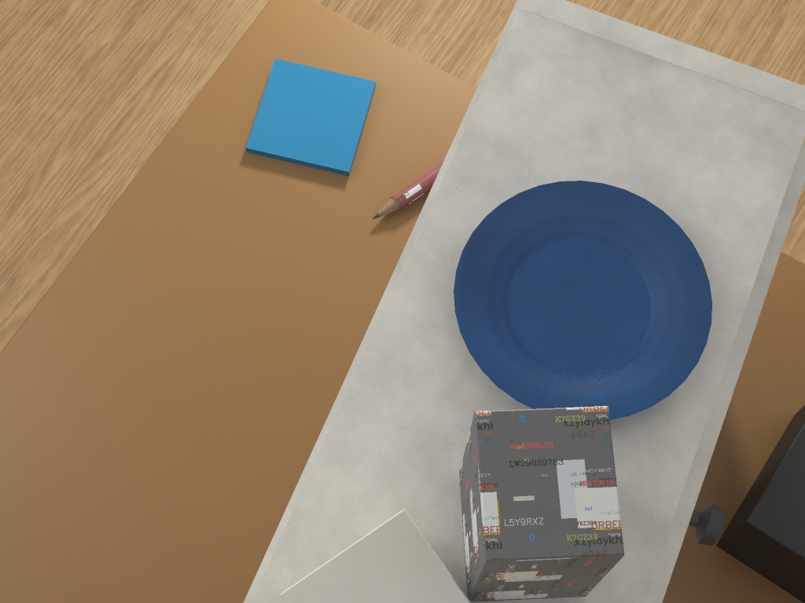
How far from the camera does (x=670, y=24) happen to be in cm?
211.7

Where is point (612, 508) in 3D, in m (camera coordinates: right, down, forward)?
(0.098, 0.097, 0.630)

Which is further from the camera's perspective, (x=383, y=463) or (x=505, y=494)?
(x=383, y=463)

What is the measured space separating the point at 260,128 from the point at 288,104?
0.035 meters

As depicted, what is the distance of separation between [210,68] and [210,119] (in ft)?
2.843

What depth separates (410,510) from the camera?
75.2 centimetres

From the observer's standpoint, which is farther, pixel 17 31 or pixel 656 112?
pixel 17 31

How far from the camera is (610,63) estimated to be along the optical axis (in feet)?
2.823

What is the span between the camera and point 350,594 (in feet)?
2.286

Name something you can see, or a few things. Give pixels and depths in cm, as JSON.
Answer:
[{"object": "box", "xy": [539, 503], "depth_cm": 63.0}]

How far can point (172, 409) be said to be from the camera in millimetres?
1131

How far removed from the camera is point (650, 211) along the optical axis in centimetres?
80.5

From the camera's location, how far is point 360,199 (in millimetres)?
1206

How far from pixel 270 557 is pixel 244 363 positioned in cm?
42.1

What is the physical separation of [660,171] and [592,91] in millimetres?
69

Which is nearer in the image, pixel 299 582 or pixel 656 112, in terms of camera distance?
pixel 299 582

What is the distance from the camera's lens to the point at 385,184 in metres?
1.212

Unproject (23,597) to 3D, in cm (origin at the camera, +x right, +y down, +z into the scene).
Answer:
(-30.2, 23.7, 107.1)
